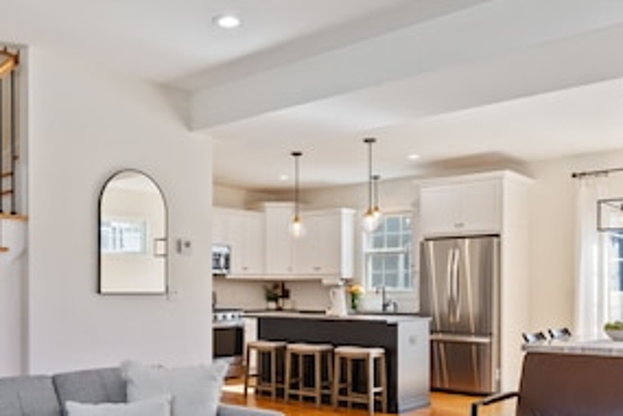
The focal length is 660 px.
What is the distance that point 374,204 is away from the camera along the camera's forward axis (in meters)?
9.13

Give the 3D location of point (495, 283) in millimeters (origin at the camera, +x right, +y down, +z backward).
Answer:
(2047, 883, -7672)

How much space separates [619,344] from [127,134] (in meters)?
3.94

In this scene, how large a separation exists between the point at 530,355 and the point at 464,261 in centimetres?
395

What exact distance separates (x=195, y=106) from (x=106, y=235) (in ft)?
4.33

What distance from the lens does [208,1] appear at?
3705mm

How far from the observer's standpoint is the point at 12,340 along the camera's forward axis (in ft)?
13.3

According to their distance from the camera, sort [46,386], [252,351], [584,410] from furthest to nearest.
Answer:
[252,351] → [584,410] → [46,386]

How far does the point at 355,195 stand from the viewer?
962cm

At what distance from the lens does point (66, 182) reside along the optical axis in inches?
173

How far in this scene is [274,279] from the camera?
983cm

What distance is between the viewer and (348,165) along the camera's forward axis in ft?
27.0

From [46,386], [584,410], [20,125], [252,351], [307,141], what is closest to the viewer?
[46,386]

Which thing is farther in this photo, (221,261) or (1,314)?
(221,261)

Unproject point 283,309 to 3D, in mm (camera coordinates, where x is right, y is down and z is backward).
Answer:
(-449, 1555, -9902)

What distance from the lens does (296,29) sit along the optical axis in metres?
4.13

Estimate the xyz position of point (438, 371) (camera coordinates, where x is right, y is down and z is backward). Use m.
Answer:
(1.49, 1.96, -7.89)

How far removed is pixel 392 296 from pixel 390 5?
5.74 m

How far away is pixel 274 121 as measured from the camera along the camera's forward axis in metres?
5.02

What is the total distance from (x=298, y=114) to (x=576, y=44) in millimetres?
1869

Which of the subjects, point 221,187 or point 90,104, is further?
point 221,187

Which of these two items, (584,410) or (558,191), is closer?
(584,410)

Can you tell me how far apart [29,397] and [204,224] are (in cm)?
273
